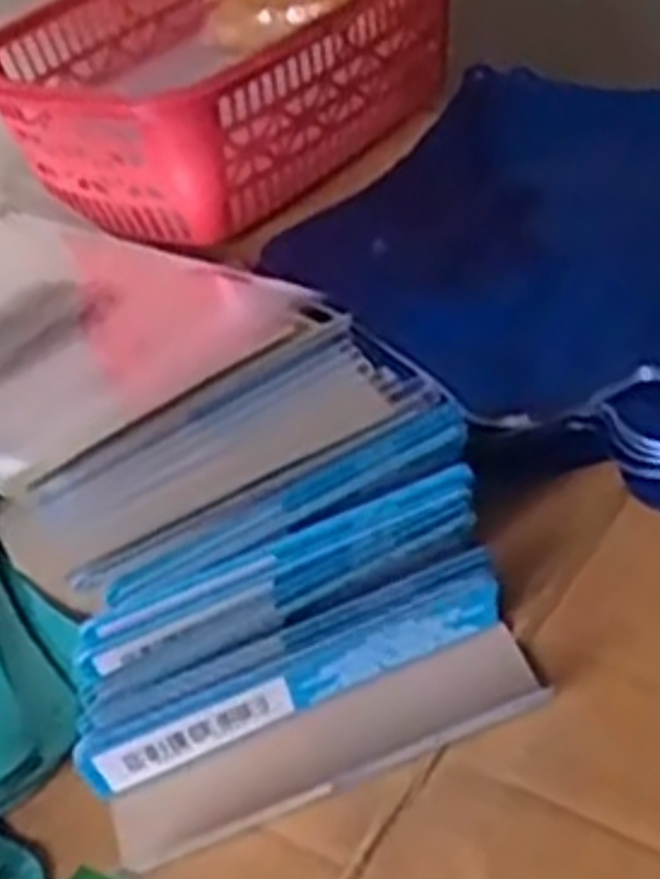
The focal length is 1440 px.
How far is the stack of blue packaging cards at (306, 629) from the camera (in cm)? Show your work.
Edge pixels: (73, 763), (498, 581)
True size ≈ 13.5 cm
Size in the image = √((498 − 73)² + (763 − 581)²) = 462 px
Distance from the camera = focal length × true size ÷ size in the image = 1440 × 13.5 ÷ 462 = 42.1 cm
